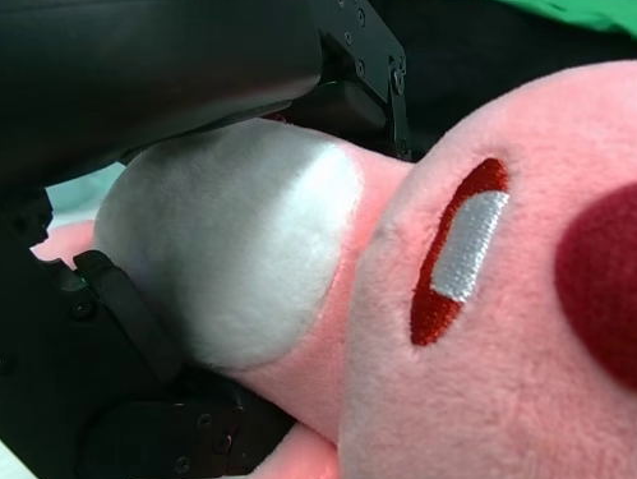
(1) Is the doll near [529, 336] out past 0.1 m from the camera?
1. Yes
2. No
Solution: 2.
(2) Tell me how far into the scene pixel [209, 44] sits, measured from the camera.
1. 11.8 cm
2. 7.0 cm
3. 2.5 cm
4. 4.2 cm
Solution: 2.
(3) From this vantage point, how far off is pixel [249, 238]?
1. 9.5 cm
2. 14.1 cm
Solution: 1.
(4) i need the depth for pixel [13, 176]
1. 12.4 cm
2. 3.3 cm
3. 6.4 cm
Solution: 3.
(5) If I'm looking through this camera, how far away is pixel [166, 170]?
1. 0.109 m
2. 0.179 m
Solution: 1.
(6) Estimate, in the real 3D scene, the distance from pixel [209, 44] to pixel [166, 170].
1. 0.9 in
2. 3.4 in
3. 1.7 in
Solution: 3.
